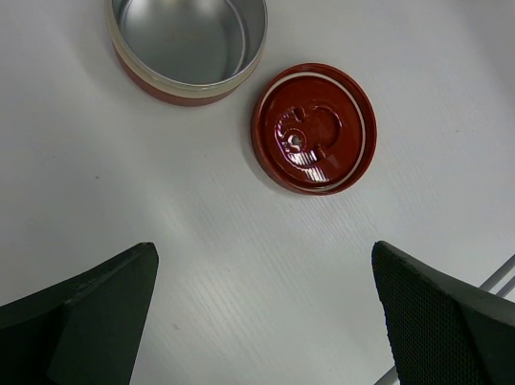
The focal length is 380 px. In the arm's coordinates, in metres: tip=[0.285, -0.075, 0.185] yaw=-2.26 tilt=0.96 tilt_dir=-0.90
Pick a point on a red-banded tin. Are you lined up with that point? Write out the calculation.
Red-banded tin: pixel (177, 89)
Where the gripper would land if lowered straight down: (205, 238)
Gap right in the picture ≈ -0.027 m
Gap up in the picture ≈ 0.108 m
Picture right, in the arm's axes = (cos(yaw), sin(yaw)) = (cos(-2.26), sin(-2.26)) = (-0.636, -0.772)
Picture up, in the arm's axes = (-sin(yaw), cos(yaw)) = (0.772, -0.636)
Move = gap right × picture right + gap up × picture up = -0.027 × (-0.636, -0.772) + 0.108 × (0.772, -0.636) = (0.101, -0.048) m
Goal = tip + move = (0.285, -0.075) + (0.101, -0.048) = (0.386, -0.123) m
Distance to move = √(0.101² + (-0.048)²) = 0.112 m
Lined up (within 0.02 m)? 0.112 ≥ 0.02, so no
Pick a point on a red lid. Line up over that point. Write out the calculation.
Red lid: pixel (314, 127)
Where the gripper would land if lowered straight down: (205, 238)
Gap right in the picture ≈ 0.097 m
Gap up in the picture ≈ 0.099 m
Picture right, in the arm's axes = (cos(yaw), sin(yaw)) = (cos(-2.26), sin(-2.26)) = (-0.636, -0.772)
Picture up, in the arm's axes = (-sin(yaw), cos(yaw)) = (0.772, -0.636)
Move = gap right × picture right + gap up × picture up = 0.097 × (-0.636, -0.772) + 0.099 × (0.772, -0.636) = (0.015, -0.138) m
Goal = tip + move = (0.285, -0.075) + (0.015, -0.138) = (0.300, -0.213) m
Distance to move = √(0.015² + (-0.138)²) = 0.139 m
Lined up before moving (within 0.02 m)? 0.139 ≥ 0.02, so no
